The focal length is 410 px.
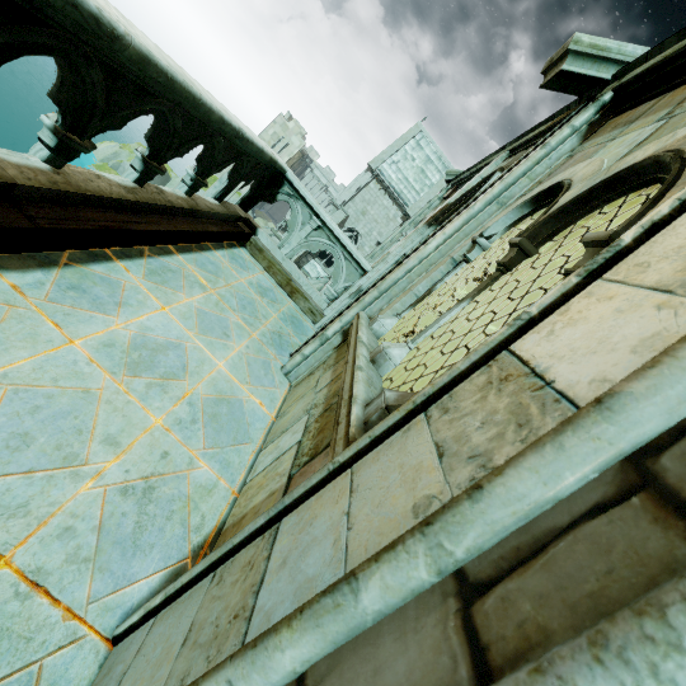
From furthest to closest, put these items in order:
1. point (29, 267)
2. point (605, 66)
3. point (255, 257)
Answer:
point (255, 257), point (605, 66), point (29, 267)

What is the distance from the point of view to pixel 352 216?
113 ft

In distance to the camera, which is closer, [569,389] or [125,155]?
[569,389]

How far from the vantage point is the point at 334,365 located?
11.3 ft

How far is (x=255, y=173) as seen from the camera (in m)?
5.57

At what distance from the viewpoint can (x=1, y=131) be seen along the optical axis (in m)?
58.4

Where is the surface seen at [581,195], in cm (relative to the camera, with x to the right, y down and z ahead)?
(134, -83, 221)

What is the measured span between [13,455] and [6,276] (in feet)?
3.55

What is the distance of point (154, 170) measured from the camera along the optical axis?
3524mm

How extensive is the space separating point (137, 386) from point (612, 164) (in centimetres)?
302

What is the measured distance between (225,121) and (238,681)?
3.74m

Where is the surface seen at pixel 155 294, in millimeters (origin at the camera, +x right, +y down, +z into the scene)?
(-1462, -384, 3283)

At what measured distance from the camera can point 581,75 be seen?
3.71 meters

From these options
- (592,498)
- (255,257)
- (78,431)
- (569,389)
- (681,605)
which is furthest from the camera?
(255,257)

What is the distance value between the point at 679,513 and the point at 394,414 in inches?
29.9

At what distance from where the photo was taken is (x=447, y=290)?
3.38 m

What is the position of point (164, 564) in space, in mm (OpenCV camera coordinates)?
(-764, 955, 1797)

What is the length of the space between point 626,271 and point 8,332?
248 centimetres

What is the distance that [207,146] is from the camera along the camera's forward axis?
4042 millimetres

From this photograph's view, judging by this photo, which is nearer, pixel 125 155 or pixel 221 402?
pixel 221 402

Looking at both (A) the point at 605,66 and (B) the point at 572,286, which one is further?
(A) the point at 605,66

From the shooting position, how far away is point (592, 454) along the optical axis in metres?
0.61

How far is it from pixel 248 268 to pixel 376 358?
3.71 meters
